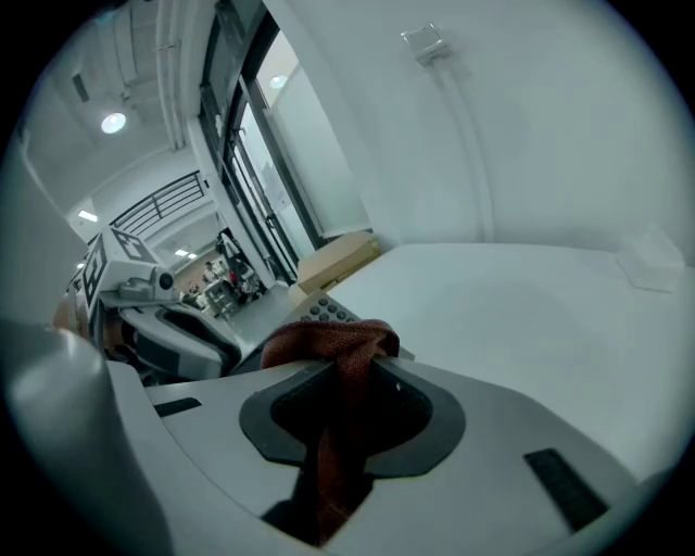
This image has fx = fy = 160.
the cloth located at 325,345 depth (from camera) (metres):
0.1
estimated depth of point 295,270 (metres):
2.2
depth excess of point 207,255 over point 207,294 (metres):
0.5
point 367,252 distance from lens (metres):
0.5
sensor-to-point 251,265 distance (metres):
3.0
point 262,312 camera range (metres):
2.5
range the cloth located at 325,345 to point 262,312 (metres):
2.9
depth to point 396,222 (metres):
0.5
